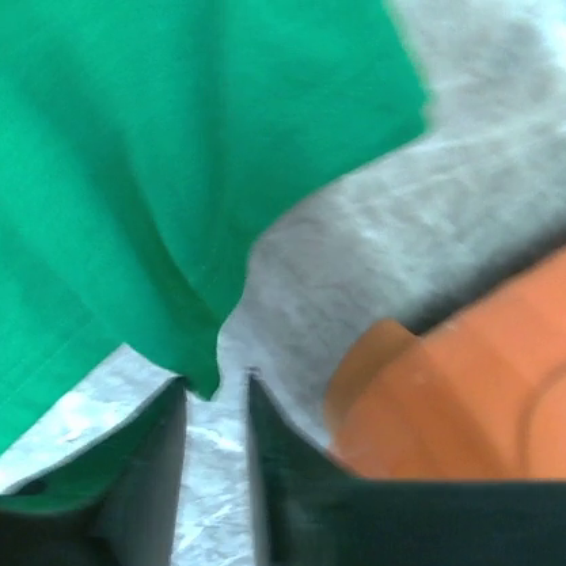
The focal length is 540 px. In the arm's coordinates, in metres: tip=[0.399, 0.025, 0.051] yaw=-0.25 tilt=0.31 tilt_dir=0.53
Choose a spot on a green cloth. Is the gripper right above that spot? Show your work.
Green cloth: pixel (37, 183)
Spot straight below the gripper: (195, 319)
Offset right in the image ~ -0.040 m
Offset up in the image ~ 0.050 m
Image right, in the arm's axes = (cos(yaw), sin(yaw)) = (cos(-0.25), sin(-0.25)) = (0.969, -0.247)
Image up, in the arm's axes = (-sin(yaw), cos(yaw)) = (0.247, 0.969)
Move = offset right * image right + offset up * image up = -0.040 * (0.969, -0.247) + 0.050 * (0.247, 0.969) = (-0.026, 0.058) m
Goal = tip + move = (0.399, 0.025) + (-0.026, 0.058) = (0.373, 0.083) m
Distance to move = sqrt((-0.026)**2 + 0.058**2) = 0.064 m
Lined up (within 0.02 m)? 0.064 >= 0.02, so no
